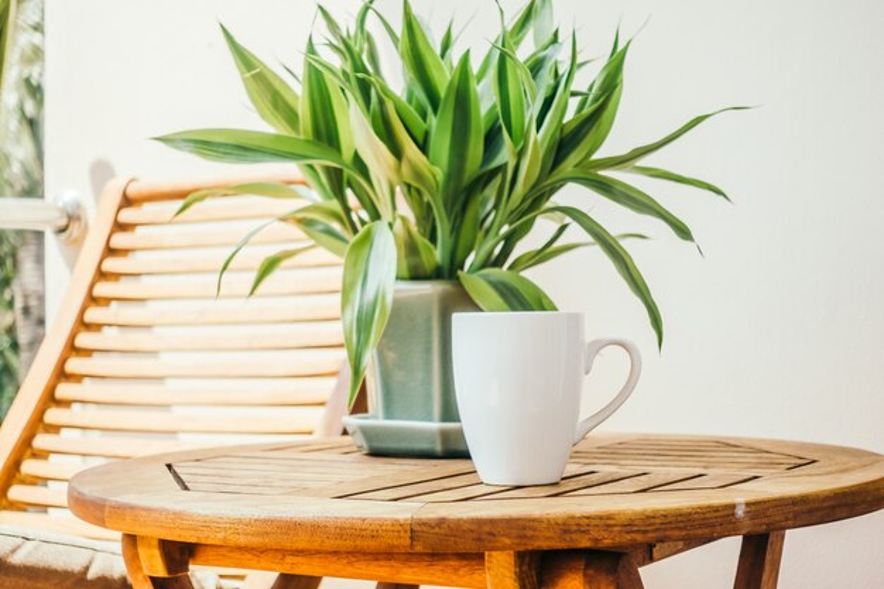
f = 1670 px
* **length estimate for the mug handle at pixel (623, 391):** 75 millimetres
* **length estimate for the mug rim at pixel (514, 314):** 83 millimetres
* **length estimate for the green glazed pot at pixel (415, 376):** 133 millimetres
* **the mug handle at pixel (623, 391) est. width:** 35 millimetres
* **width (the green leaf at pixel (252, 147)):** 23 millimetres
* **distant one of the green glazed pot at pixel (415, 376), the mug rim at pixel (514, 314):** The green glazed pot
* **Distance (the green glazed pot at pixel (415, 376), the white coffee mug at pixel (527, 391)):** 221 millimetres
